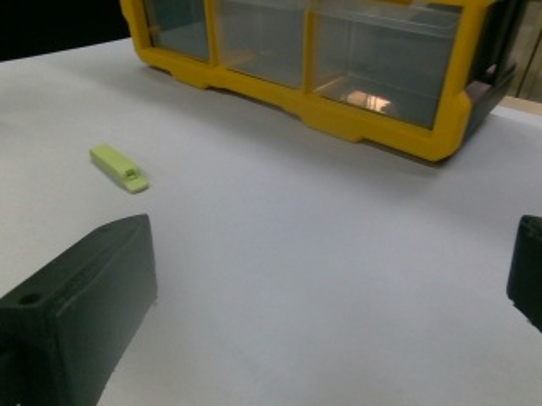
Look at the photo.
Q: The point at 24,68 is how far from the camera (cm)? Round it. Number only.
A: 46
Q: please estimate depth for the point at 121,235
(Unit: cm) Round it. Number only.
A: 8
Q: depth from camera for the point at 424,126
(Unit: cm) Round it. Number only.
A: 26
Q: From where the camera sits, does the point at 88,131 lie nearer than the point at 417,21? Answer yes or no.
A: no
